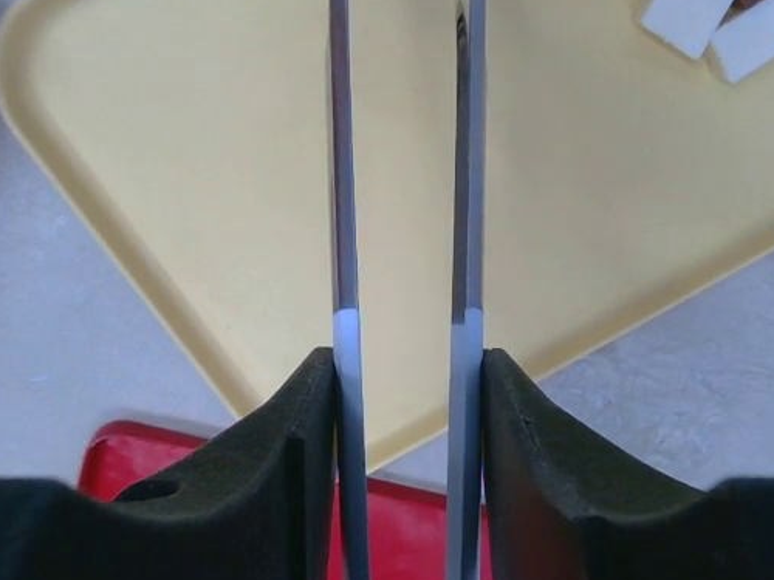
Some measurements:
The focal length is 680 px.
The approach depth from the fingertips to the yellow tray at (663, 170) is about 12.7 centimeters.
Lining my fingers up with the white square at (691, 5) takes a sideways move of 9.8 centimeters to the right.
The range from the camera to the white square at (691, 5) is 23.6 centimeters.
